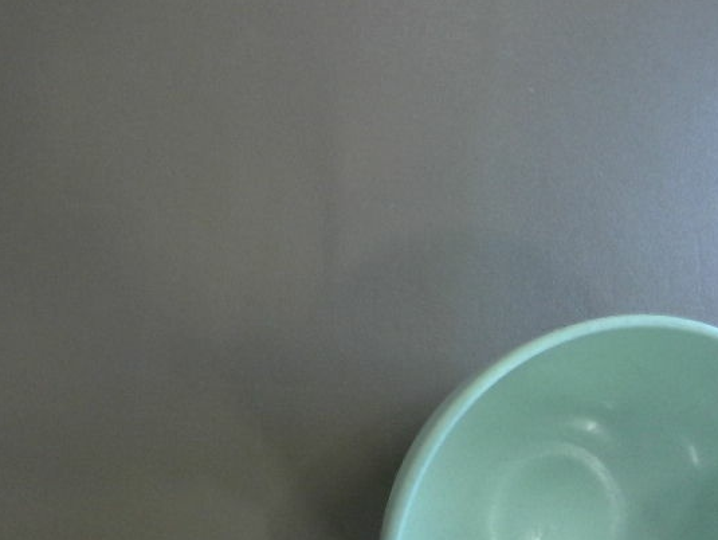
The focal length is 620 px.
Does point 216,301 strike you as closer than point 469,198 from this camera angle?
Yes

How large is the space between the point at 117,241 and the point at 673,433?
177 mm

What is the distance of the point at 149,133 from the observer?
19.4 centimetres

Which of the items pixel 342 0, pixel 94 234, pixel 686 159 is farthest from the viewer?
pixel 686 159

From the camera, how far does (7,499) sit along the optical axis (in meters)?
0.178

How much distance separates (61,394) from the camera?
0.183 meters

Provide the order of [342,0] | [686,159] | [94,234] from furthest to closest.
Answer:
[686,159], [342,0], [94,234]

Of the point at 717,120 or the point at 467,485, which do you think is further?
the point at 717,120

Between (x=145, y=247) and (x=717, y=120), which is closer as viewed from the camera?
(x=145, y=247)

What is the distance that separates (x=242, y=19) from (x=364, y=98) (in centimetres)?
4.8

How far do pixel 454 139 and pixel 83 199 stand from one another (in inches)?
4.85

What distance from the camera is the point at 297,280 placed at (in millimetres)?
202

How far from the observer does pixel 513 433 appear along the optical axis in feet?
0.630

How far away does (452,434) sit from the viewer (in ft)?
0.613

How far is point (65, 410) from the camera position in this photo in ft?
0.602

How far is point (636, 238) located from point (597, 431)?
0.249ft

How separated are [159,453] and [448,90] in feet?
0.500

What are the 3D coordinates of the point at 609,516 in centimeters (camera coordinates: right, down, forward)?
(7.9, 7.7, 20.0)

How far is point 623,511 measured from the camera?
7.88 inches

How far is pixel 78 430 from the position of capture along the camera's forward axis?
184mm

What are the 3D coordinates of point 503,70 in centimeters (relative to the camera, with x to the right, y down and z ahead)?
(5.2, -7.1, 22.3)

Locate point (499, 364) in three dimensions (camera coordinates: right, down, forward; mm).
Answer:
(39, 26, 177)

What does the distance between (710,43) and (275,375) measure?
0.208 meters
